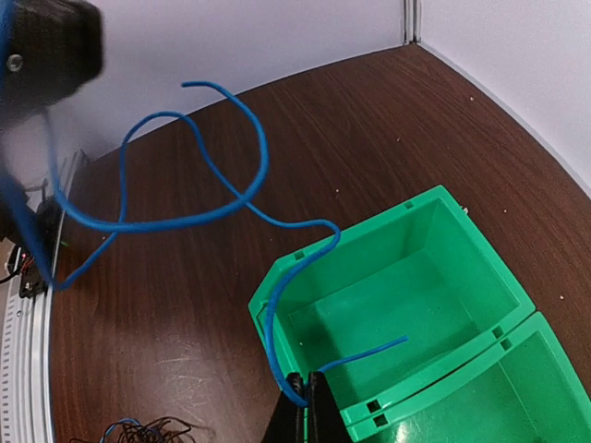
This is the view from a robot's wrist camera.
(1) Which would the camera see as farther away: the surface at (235, 13) or the surface at (209, 205)?
Solution: the surface at (235, 13)
(2) So which is further, the surface at (137, 190) or the surface at (90, 351)?
Solution: the surface at (137, 190)
(3) Depth comparison between the surface at (562, 257) and the surface at (75, 228): which is farther?
Solution: the surface at (75, 228)
(4) Say how far the surface at (235, 13) is from the surface at (562, 257).
Solution: 57.2 centimeters
(5) The surface at (411, 421) is how far from the camera?
Solution: 20.0 centimeters
